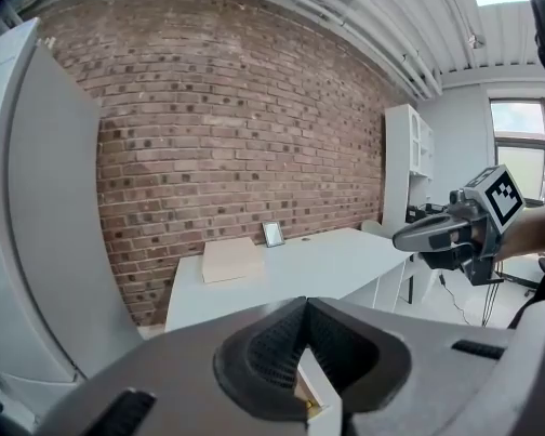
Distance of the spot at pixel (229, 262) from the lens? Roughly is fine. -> 62 centimeters.
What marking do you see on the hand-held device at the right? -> It has a black-and-white square marker with a blocky, pixel-like pattern.
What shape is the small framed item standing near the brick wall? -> Rectangular
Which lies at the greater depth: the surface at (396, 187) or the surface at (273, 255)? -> The surface at (396, 187).
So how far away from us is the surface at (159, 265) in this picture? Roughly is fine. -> 77 centimeters.
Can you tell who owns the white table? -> No, I can't tell from the photo who owns the white table.
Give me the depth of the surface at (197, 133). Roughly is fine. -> 75 centimeters.
